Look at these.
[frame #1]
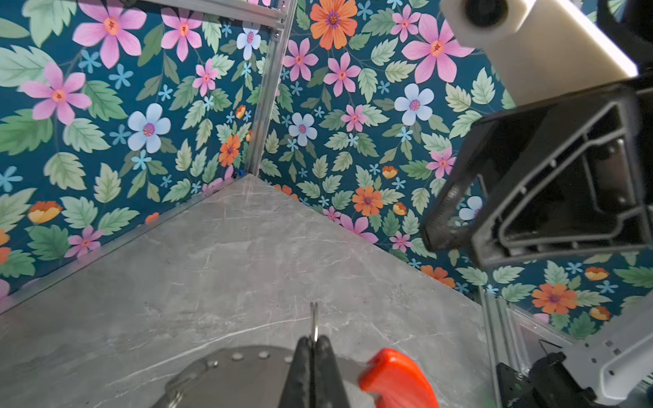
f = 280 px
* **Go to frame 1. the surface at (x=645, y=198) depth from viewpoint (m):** 0.13
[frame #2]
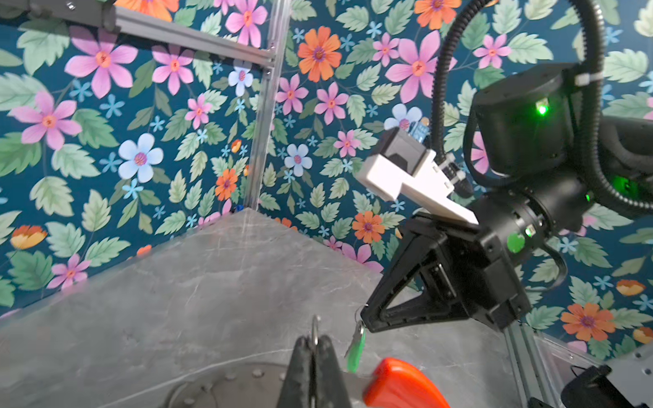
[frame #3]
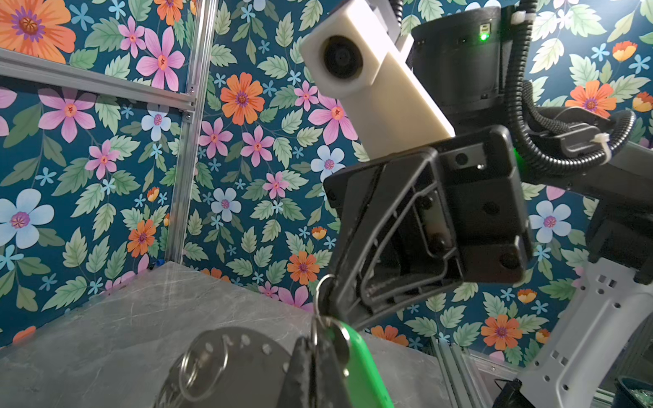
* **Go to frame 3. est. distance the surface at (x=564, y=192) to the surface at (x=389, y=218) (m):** 0.70
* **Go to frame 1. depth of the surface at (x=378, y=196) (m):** 0.79
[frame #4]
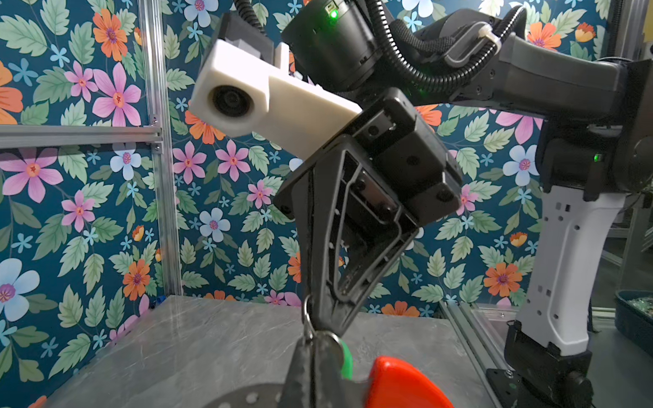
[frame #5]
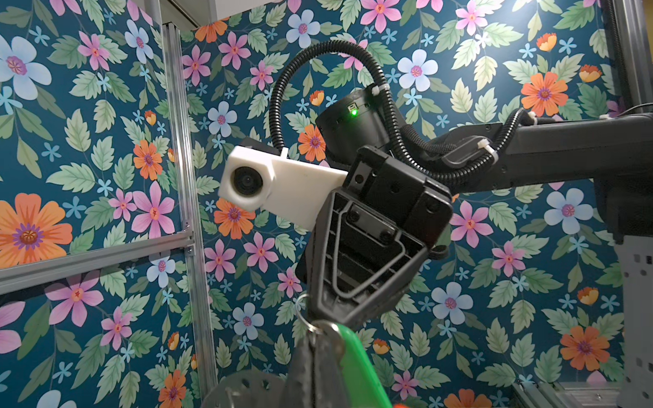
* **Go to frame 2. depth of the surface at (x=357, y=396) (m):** 0.18
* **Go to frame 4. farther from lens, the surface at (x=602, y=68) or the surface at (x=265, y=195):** surface at (x=265, y=195)
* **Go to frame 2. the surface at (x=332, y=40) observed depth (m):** 0.68
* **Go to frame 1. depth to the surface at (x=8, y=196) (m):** 0.35
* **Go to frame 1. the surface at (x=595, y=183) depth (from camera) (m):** 0.13
